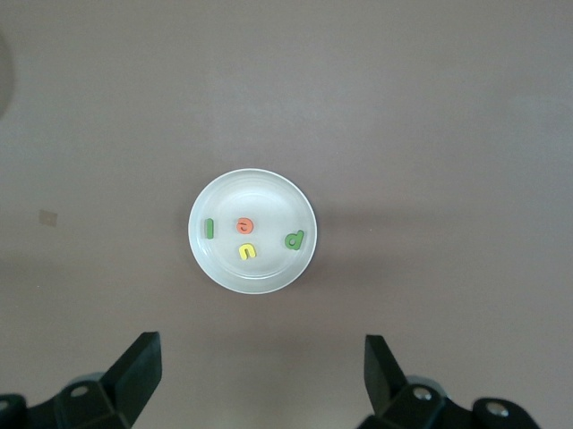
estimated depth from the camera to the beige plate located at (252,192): 545 mm.
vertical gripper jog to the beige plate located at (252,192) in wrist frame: Up by 52 mm.
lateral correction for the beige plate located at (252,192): Left by 42 mm.
